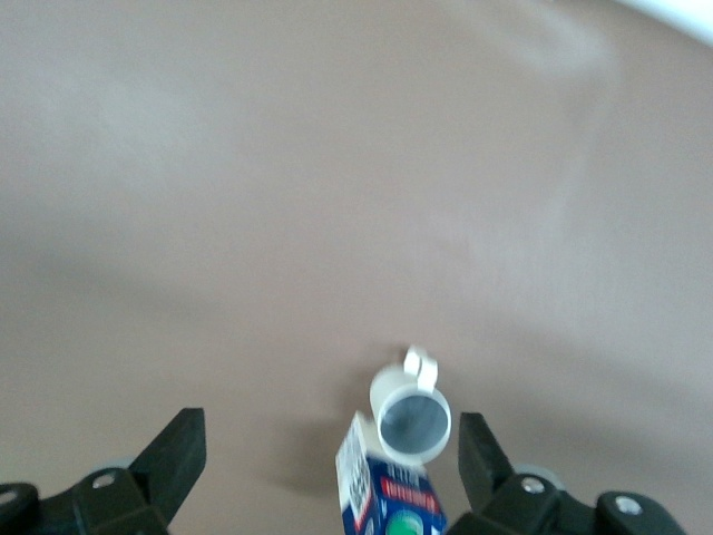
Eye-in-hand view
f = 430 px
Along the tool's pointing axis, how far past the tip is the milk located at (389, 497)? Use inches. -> 9.3 in
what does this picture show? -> A wrist camera view of an open gripper over a pale surface, with a white mug next to a blue and white carton near the bottom.
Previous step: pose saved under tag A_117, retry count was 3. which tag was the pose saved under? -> A_117
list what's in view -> A white mug, a blue and white carton with a green cap, and two black gripper fingers on a plain light surface.
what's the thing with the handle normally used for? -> Holding drinks
